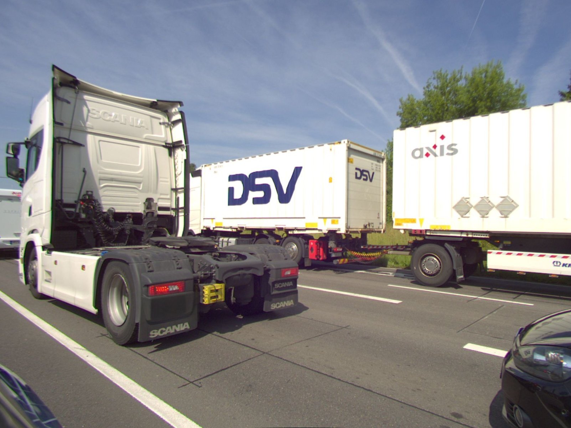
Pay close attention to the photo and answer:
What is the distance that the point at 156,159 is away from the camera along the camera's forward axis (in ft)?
25.6

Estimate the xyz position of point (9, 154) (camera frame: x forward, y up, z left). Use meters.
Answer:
(7.41, 1.16, 5.51)

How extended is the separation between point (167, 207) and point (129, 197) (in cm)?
84

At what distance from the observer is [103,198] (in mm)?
6961

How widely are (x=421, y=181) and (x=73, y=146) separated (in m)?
7.61

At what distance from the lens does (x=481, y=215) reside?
25.9 feet

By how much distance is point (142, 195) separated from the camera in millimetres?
7491

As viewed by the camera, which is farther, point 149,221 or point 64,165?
point 149,221

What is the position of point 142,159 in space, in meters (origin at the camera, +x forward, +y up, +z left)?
(7.50, 1.08, 2.94)

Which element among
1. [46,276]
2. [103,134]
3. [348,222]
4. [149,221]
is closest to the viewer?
[46,276]

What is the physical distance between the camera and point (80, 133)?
22.2 feet

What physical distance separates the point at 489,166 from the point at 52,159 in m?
8.63

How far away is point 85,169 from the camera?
6723 millimetres

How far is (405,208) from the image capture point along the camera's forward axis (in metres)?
11.6

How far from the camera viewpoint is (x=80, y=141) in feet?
22.1

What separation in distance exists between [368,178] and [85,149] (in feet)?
22.3

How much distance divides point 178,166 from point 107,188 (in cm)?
156

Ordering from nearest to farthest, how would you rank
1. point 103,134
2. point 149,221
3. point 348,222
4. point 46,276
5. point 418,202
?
point 46,276, point 103,134, point 149,221, point 418,202, point 348,222

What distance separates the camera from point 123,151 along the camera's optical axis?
728cm

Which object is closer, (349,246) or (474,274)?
(474,274)

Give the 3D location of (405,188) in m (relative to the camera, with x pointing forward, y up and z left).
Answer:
(11.70, 0.81, -4.03)

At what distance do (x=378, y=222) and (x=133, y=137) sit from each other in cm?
679
